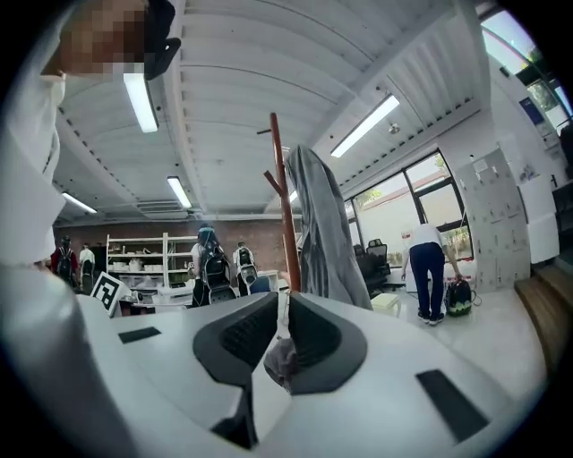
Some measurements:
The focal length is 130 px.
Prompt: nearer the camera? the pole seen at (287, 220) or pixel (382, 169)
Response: The pole seen at (287, 220).

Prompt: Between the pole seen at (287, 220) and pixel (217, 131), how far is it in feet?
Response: Approximately 6.8 feet.

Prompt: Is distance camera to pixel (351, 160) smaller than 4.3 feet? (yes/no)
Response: No.

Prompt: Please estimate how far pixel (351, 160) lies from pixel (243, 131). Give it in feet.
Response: Approximately 7.6 feet.

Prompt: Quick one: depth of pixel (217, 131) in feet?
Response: Approximately 5.2 feet.

